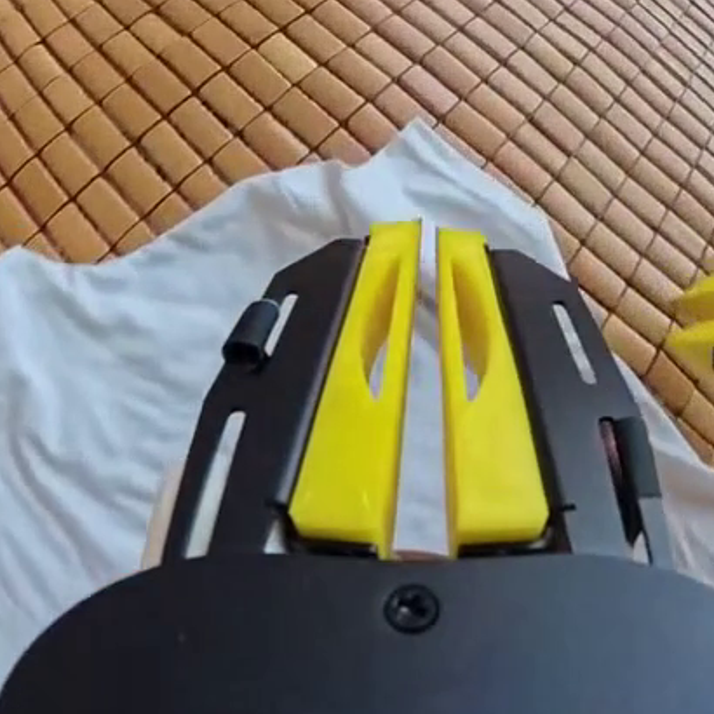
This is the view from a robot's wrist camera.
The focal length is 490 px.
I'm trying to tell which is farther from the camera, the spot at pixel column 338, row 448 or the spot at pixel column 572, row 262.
The spot at pixel column 572, row 262

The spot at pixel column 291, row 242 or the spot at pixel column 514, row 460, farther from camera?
The spot at pixel column 291, row 242

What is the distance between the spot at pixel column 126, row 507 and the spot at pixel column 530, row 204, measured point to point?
26.5 cm

